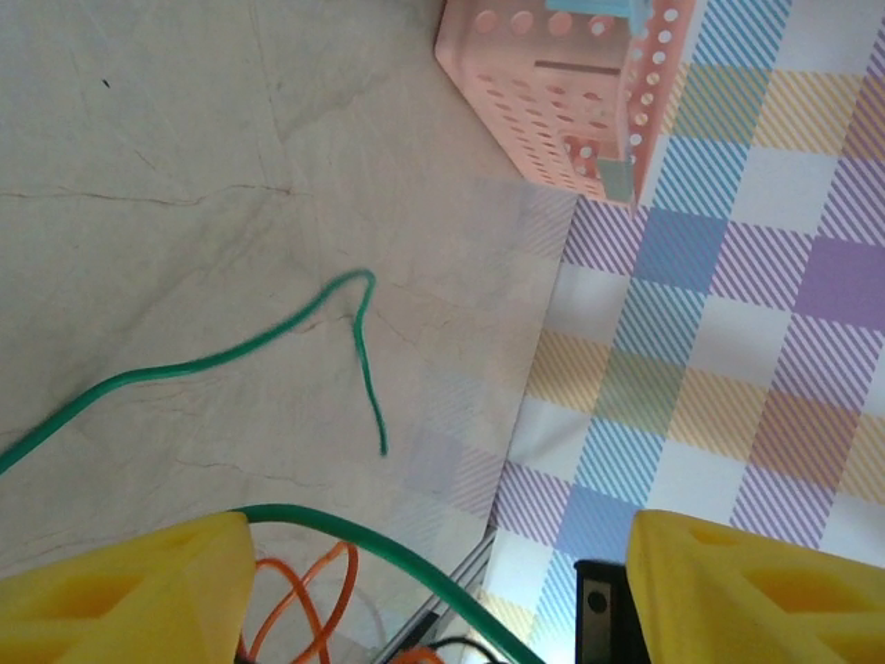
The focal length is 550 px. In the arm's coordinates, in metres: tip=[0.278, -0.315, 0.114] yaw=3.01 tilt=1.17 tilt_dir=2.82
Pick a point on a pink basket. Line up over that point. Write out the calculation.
Pink basket: pixel (570, 90)
Where the gripper would land: (62, 393)
Gap right in the image ≈ 0.182 m
Gap up in the image ≈ 0.035 m
Image right, in the arm's axes = (cos(yaw), sin(yaw)) = (cos(3.01), sin(3.01)) = (-0.991, 0.131)
Image up, in the arm's axes = (-sin(yaw), cos(yaw)) = (-0.131, -0.991)
Move = gap right * image right + gap up * image up = 0.182 * (-0.991, 0.131) + 0.035 * (-0.131, -0.991) = (-0.185, -0.011) m
Goal = tip + move = (0.278, -0.315) + (-0.185, -0.011) = (0.093, -0.326) m
Distance to move = sqrt((-0.185)^2 + (-0.011)^2) = 0.185 m
Lined up before moving (within 0.02 m)? 0.185 >= 0.02, so no
